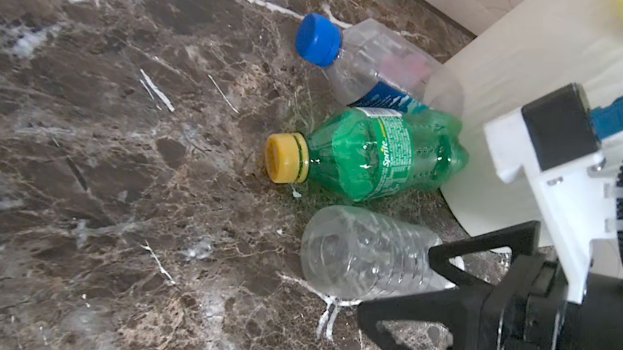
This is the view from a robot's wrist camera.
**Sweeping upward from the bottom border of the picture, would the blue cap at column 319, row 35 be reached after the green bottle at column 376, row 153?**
yes

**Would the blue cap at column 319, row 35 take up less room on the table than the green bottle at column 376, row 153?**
yes

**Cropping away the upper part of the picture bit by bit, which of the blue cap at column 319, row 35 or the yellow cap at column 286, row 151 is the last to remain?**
the yellow cap

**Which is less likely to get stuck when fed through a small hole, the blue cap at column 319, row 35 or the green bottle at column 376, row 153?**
the blue cap

